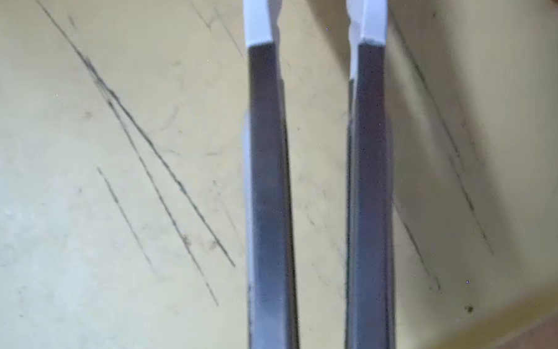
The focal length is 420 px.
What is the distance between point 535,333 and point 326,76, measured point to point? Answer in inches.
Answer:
approx 5.4 in
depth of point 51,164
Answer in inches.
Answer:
I'd say 6.4 in.
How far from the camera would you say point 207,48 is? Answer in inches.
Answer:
About 6.3 in.
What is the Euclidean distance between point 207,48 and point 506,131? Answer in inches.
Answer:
About 4.8 in apart.
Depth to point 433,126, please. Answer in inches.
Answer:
Around 6.4 in.
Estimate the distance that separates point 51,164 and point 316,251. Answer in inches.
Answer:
approx 4.1 in
